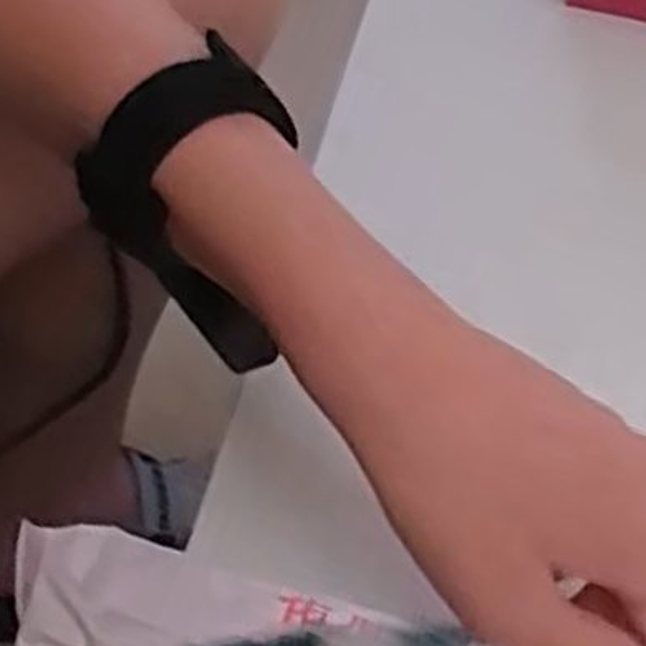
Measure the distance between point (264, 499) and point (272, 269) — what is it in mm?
142

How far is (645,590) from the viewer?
314 millimetres

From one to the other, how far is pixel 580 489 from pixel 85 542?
16.7 centimetres

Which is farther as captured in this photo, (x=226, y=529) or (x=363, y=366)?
(x=226, y=529)

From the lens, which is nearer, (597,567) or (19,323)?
(597,567)

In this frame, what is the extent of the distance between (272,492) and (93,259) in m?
0.14

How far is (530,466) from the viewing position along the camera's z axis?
0.30m

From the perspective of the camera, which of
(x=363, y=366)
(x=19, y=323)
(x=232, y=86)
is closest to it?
(x=363, y=366)

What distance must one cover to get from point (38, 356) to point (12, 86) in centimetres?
20.2

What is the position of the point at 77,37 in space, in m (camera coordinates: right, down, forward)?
(-0.074, -0.086, 0.343)

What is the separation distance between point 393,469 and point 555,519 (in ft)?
0.15

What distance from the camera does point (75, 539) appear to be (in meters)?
0.38

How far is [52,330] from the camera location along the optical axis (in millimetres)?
523

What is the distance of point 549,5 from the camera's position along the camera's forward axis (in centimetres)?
51.2

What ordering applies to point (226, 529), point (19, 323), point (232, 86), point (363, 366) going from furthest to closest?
point (19, 323)
point (226, 529)
point (232, 86)
point (363, 366)

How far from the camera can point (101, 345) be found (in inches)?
20.61

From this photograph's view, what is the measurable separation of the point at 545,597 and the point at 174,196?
0.474 ft

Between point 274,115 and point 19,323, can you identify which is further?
point 19,323

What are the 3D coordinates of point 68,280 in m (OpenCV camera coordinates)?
(-0.110, -0.019, 0.503)

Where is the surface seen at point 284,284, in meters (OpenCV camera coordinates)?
(-0.010, -0.010, 0.299)

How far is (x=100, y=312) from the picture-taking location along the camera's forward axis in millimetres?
512

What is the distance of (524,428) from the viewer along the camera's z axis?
0.30m

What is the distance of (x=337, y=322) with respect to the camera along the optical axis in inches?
11.62
